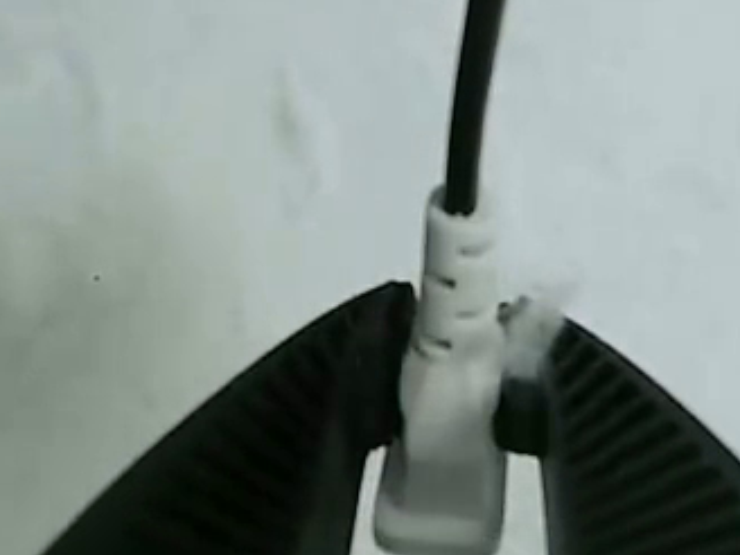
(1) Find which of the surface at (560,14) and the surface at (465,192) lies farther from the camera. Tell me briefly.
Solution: The surface at (560,14) sits farther back.
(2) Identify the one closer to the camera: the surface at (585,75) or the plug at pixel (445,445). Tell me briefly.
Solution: I'd say the plug at pixel (445,445).
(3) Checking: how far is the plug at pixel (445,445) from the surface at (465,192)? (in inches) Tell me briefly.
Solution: Looks like 1.3 inches.
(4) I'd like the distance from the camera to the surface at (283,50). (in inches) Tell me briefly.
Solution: It's 9.2 inches away.
